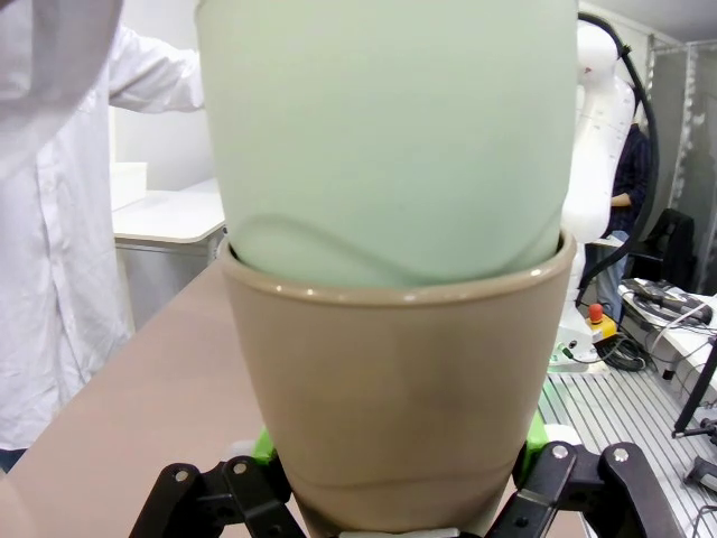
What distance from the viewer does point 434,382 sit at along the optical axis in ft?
0.228

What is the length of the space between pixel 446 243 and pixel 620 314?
1.222 meters

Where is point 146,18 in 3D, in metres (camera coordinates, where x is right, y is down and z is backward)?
(-1.029, -1.246, -1.491)

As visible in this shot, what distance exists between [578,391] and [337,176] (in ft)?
2.873

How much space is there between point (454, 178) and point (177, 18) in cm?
244.1

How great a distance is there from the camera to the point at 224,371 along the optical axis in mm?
519

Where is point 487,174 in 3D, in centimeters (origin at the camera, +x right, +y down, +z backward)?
(2.0, -1.6, -6.1)

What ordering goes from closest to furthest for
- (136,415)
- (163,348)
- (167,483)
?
(167,483), (136,415), (163,348)

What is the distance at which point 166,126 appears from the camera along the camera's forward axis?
2.015 meters

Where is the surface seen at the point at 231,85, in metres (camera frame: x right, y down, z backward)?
(-0.021, -0.032, -0.060)

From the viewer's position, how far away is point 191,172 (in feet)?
7.953

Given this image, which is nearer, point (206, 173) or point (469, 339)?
point (469, 339)

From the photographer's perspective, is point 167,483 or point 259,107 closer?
point 259,107

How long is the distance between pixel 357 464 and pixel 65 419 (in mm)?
480

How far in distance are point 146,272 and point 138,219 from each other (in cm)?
102.0

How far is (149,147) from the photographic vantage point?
1875 millimetres

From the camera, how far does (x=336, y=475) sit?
84 millimetres

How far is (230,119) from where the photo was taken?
0.209 ft

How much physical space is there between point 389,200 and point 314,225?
0.51 inches

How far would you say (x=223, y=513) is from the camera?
8.9 centimetres

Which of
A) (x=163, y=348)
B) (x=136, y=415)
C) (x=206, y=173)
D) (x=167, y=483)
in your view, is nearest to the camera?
(x=167, y=483)

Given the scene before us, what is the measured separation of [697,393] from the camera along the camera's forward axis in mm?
449

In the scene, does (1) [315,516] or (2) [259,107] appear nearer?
(2) [259,107]
